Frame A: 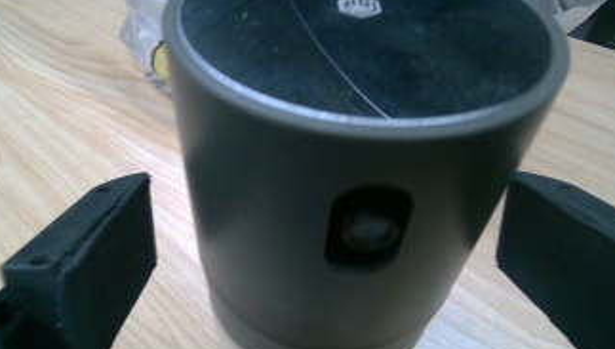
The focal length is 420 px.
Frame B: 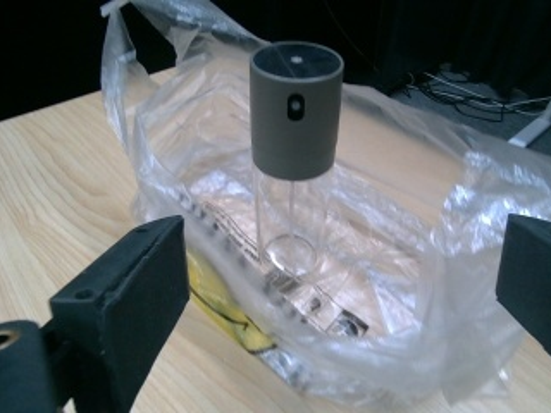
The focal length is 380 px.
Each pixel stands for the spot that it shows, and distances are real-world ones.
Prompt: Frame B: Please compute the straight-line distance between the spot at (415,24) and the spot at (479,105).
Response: ~53.4 centimeters

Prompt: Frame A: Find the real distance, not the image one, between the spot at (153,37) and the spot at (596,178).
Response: ~34.4 centimeters

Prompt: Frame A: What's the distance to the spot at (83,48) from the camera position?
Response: ~38.5 centimeters

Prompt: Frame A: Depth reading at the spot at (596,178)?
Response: ~30.8 centimeters

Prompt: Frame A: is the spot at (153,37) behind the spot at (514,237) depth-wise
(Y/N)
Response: Y

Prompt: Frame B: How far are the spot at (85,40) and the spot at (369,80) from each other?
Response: ~112.4 centimeters

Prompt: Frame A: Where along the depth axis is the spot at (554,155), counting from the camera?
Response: ~32.2 centimeters

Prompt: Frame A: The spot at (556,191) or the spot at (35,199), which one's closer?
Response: the spot at (556,191)

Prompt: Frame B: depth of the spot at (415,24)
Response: ~159.9 centimeters

